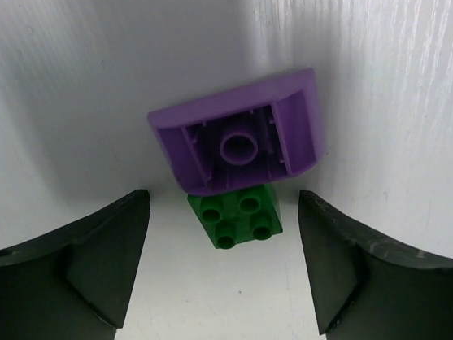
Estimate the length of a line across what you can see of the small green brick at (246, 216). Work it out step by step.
True size ~ 3.2 cm
Edge pixels: (201, 223), (279, 211)
Size in pixels = sqrt((279 - 201)**2 + (223 - 211)**2) = 79 px
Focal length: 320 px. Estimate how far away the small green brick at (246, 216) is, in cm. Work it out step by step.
Distance = focal length * true size / size in pixels = 320 * 3.2 / 79 = 13.0 cm
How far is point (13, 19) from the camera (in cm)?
10.9
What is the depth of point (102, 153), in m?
0.138
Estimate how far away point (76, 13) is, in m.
0.107
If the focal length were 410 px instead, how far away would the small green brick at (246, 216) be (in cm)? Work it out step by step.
Distance = focal length * true size / size in pixels = 410 * 3.2 / 79 = 16.6 cm
